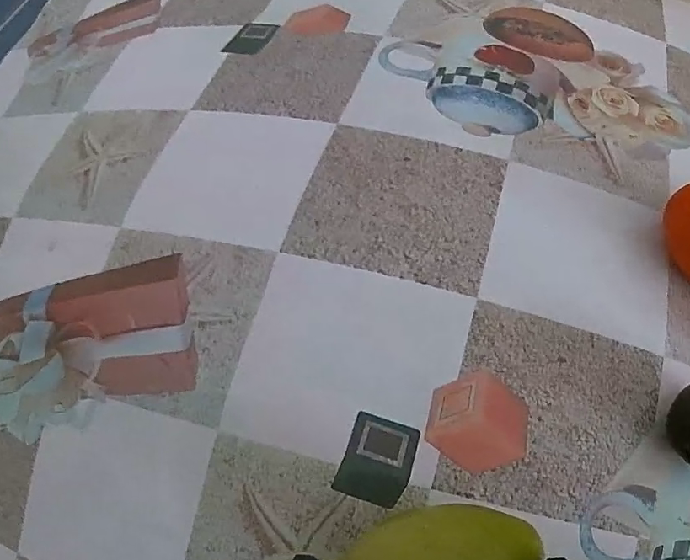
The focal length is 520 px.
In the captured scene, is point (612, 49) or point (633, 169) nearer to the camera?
point (633, 169)

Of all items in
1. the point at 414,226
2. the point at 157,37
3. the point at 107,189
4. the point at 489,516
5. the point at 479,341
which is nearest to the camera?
the point at 489,516

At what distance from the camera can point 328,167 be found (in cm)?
19.3

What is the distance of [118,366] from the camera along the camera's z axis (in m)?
0.17

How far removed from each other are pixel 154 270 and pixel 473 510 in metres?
0.14

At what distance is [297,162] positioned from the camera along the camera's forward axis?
0.20 metres

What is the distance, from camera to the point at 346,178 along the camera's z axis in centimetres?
19.0

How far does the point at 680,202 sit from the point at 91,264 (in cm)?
21.4

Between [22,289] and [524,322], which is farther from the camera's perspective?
[22,289]

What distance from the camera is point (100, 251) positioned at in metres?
0.19

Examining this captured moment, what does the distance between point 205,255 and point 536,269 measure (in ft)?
0.37

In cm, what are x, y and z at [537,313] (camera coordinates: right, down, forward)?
(6.2, 0.9, 16.1)

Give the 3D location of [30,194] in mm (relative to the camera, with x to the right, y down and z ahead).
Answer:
(-145, -50, 209)

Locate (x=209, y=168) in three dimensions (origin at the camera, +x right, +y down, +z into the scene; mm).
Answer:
(-54, -46, 199)

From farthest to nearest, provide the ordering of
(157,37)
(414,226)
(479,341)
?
(157,37)
(414,226)
(479,341)

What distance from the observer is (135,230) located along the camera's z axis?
0.19 meters

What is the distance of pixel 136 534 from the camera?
0.459 ft

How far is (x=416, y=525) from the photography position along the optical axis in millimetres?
109

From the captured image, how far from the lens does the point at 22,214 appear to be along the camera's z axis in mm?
204

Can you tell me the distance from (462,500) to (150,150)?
18.4cm

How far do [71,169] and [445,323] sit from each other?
0.18m

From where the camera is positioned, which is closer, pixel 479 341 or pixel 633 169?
pixel 479 341

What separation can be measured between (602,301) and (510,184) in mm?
55
